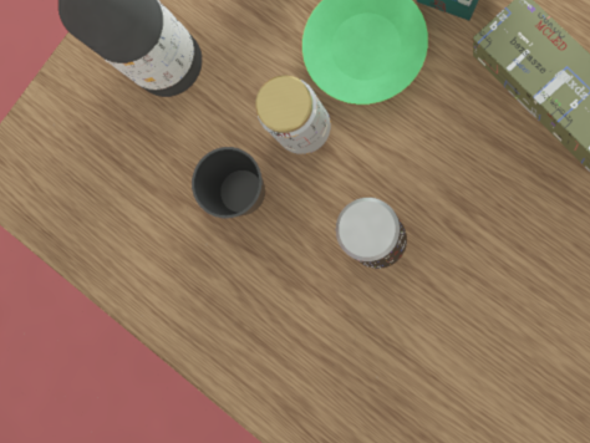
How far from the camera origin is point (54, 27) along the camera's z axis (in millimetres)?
2049

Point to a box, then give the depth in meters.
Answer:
[560, 83], 1.059 meters

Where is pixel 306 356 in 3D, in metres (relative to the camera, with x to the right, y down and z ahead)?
(0.013, 0.155, 1.148)

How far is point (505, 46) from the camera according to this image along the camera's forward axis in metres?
1.073

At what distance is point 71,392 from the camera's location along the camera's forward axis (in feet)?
6.407

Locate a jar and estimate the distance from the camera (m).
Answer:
[293,115], 1.050 m

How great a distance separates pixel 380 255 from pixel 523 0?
320mm

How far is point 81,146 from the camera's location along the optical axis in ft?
4.025

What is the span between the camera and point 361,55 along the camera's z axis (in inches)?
46.14

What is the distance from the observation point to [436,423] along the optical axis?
1114 millimetres

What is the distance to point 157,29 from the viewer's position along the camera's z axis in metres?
1.044

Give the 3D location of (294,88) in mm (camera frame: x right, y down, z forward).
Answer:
(-1, -140, 1053)

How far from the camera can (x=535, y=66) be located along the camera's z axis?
1.065m
